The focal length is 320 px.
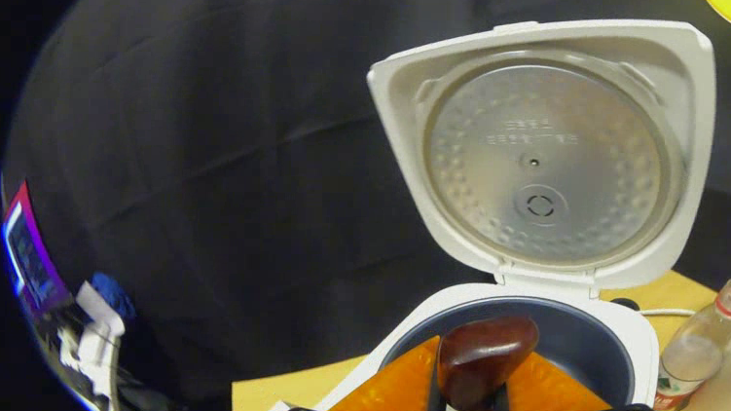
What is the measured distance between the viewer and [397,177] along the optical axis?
731 mm

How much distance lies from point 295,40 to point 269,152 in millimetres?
369

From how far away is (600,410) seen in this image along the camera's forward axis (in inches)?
1.95

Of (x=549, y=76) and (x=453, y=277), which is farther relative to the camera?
(x=453, y=277)

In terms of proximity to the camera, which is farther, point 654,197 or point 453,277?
point 453,277

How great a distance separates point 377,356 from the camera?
9.36 inches

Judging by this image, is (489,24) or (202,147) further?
(202,147)

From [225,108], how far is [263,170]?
0.813 ft

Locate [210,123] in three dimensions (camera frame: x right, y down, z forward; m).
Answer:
(-0.487, -0.265, 0.831)

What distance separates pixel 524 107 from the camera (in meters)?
0.168

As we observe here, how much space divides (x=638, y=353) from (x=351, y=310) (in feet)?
3.383

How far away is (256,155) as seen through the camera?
0.896m

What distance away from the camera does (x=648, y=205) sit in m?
0.139

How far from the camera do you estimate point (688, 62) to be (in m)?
0.074

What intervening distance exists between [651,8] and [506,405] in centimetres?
55.2

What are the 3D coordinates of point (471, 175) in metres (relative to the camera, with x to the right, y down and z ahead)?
(0.082, -0.027, 0.234)

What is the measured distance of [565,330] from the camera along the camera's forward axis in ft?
0.668
